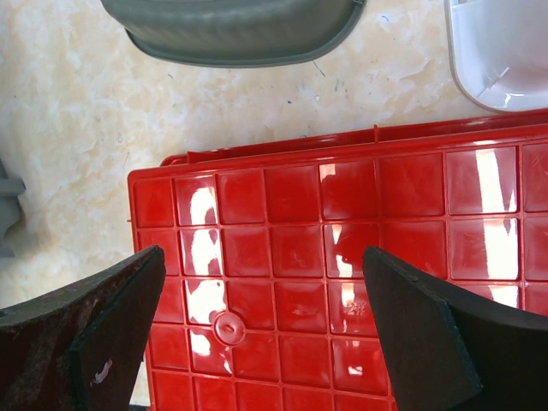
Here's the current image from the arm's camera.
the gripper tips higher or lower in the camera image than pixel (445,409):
higher
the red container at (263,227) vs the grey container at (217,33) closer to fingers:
red container
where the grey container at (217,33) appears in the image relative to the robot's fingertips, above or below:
above
